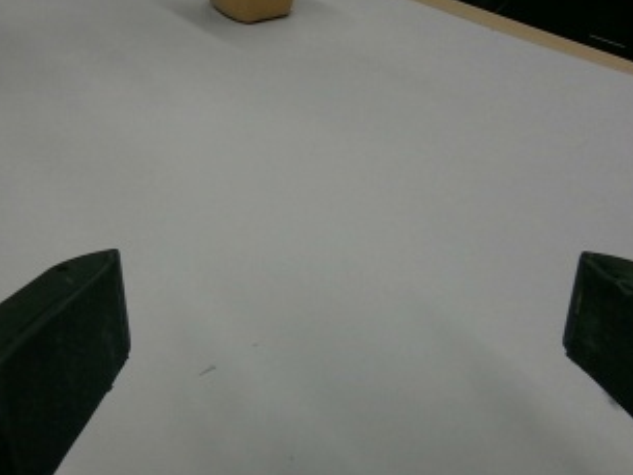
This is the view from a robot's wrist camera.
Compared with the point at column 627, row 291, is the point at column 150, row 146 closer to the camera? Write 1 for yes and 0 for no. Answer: 0
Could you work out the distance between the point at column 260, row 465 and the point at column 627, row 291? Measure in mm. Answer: 110
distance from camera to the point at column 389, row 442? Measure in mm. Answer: 144
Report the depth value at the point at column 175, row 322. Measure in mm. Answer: 171
